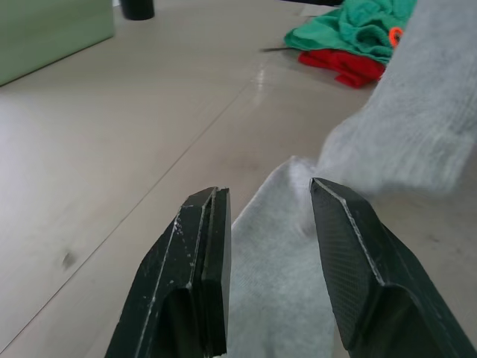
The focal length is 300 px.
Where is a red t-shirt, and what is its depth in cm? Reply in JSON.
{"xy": [339, 66], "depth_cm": 38.9}
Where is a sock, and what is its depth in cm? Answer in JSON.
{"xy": [276, 254], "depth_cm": 19.4}
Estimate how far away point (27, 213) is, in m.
0.23
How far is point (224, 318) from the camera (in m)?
0.06
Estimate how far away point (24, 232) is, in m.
0.21
